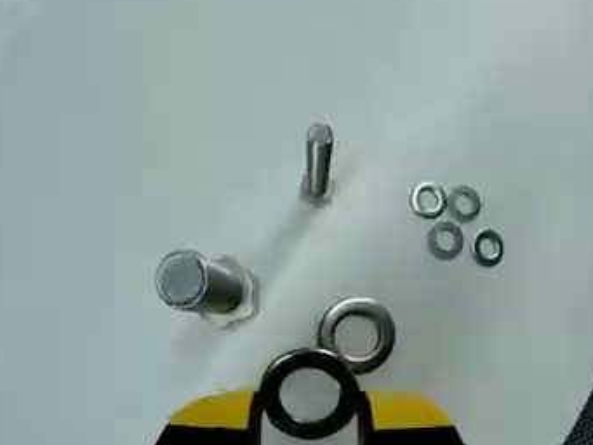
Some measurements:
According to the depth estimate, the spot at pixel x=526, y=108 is 20 cm from the camera.
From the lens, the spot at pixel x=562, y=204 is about 18 cm away.
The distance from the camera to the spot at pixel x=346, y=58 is 21 cm.
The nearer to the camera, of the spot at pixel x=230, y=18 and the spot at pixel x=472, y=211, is the spot at pixel x=472, y=211.
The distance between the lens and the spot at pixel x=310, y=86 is 20 cm.
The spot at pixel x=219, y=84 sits 20 cm from the camera.
